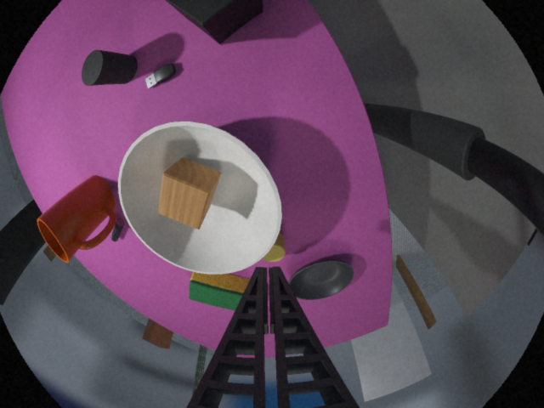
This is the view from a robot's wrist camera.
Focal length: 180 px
how far is the bowl at column 320, row 279 away from the gripper tips
(in inches) Just the number.
7.7

In the wrist camera image, what side-to-side and up-down translation aligns the tool tip with the block at column 218, row 15? (in inches) Just the number. Use signs: + is right and up.
[-1.3, +6.9]

what correction lines the end effector up with the sponge at column 218, row 289? horizontal and vertical
(in inches) Just the number. Count right and up as positive.
[-2.9, -4.7]

Advance the TCP 1 in along its approach direction: would it remain short of the sponge at column 218, row 289? Answer yes or no.
yes

The bowl at column 231, row 212 sits on which side of the fingers, left or right?
left

how far to the cylinder at column 276, row 250 from the fingertips
(in inches) Just the number.
3.6

Estimate the distance between the fingertips and the cube at column 188, row 192. (in inches) Just the number.
3.5

Where does the surface at column 254, row 122 sit relative to the end effector, in its frame, along all three axes? (in inches) Just the number. Positive means right and up and forward.
[-0.4, +3.6, +3.5]

